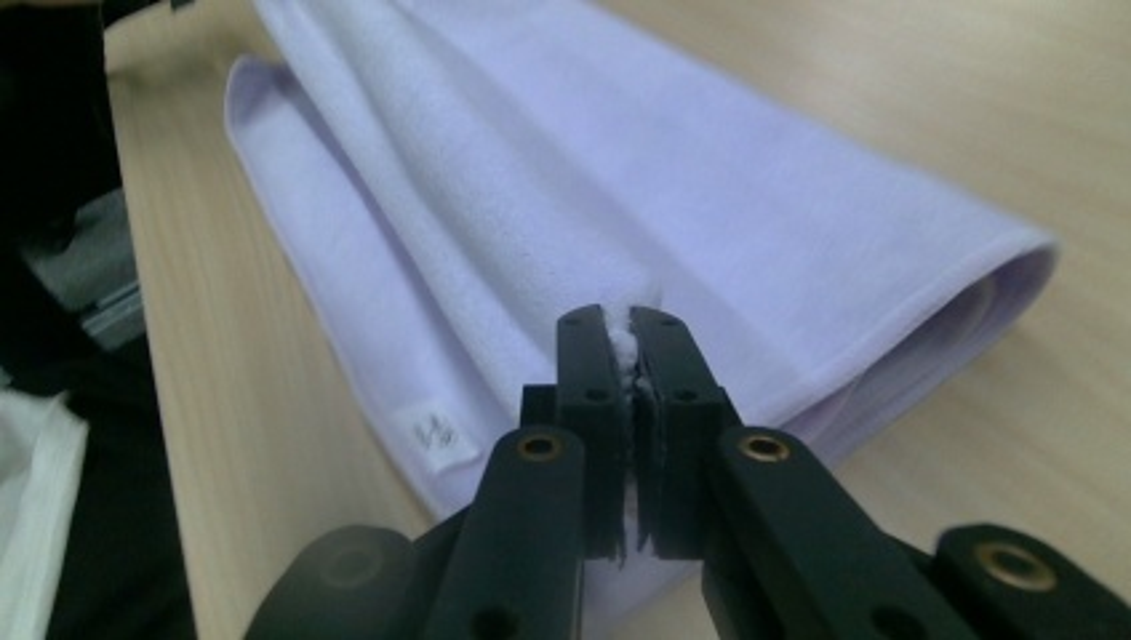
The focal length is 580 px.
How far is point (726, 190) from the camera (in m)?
0.202
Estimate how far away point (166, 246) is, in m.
0.289
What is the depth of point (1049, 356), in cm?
17.2
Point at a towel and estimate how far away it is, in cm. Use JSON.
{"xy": [513, 166], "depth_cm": 18.3}
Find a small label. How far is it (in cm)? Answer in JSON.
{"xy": [446, 446], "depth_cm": 18.3}
